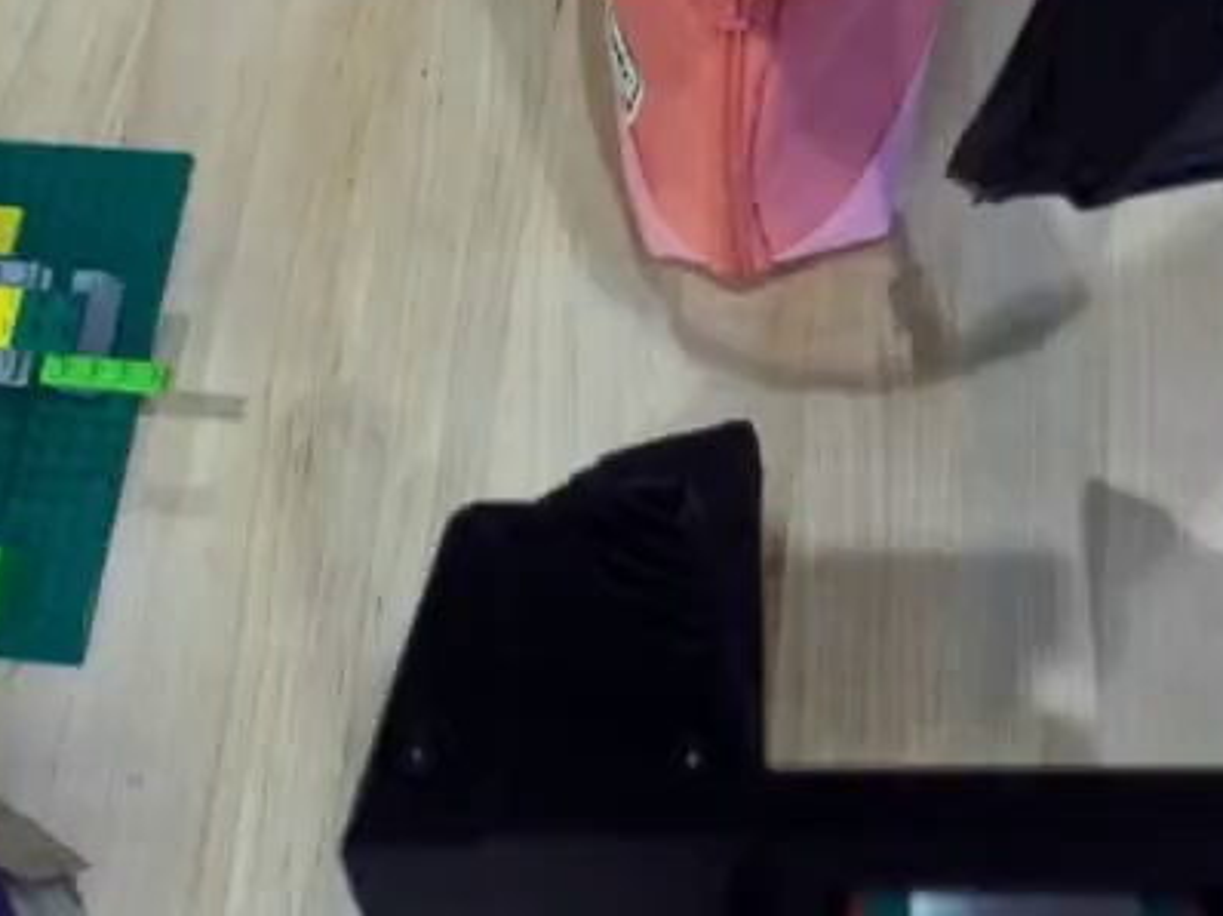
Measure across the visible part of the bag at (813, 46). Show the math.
True size ≈ 9.0 cm
Opposite edges: (609, 46), (929, 46)
Size in the image = 929 − 609 = 320 px
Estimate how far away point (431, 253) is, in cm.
35.2
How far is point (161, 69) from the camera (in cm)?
37.2
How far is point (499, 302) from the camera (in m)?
0.35
